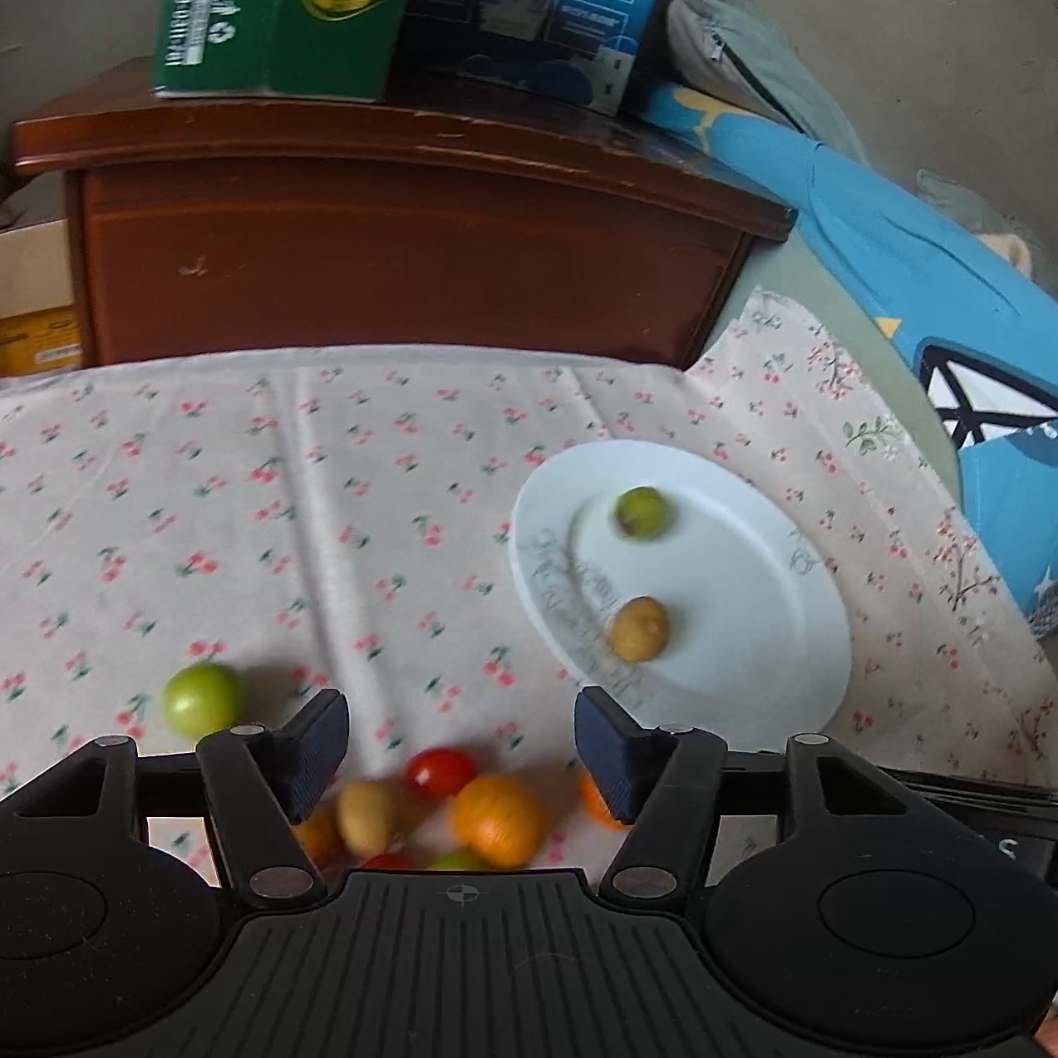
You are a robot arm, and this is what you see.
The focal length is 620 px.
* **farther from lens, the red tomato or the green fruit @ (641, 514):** green fruit
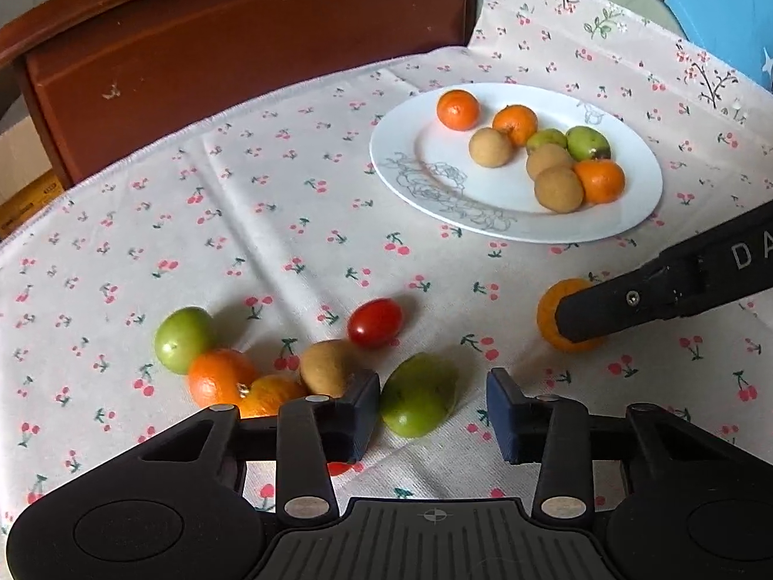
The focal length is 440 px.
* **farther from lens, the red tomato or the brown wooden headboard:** brown wooden headboard
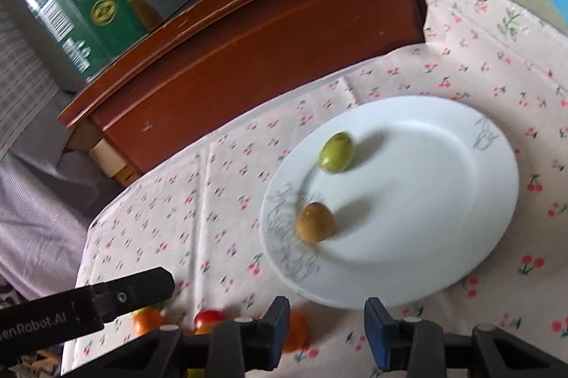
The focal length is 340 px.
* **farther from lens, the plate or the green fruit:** green fruit
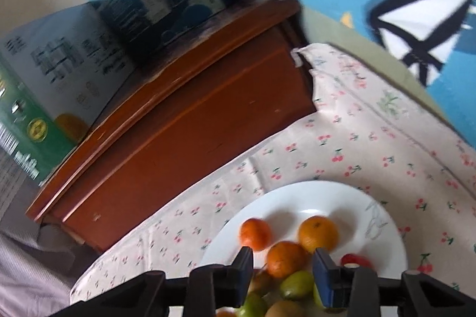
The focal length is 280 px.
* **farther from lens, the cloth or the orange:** orange
